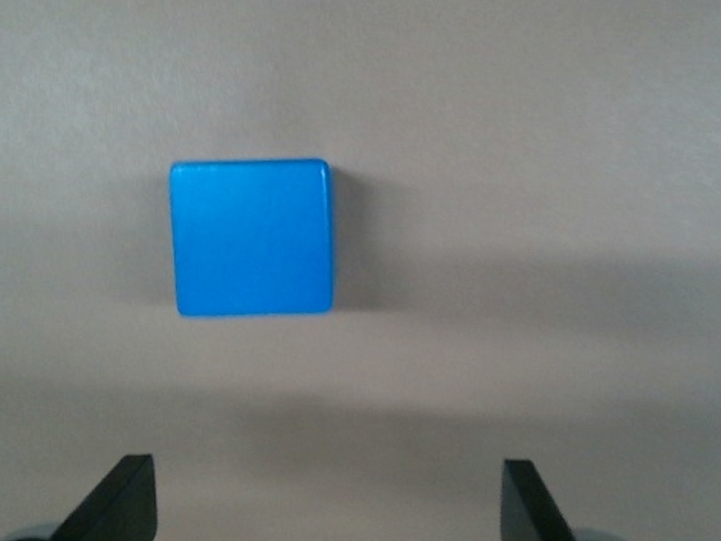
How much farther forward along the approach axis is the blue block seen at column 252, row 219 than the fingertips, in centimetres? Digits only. 2.9
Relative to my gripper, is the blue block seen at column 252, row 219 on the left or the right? left
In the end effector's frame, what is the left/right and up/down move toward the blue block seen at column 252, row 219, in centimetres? 2.6 left, 6.9 up
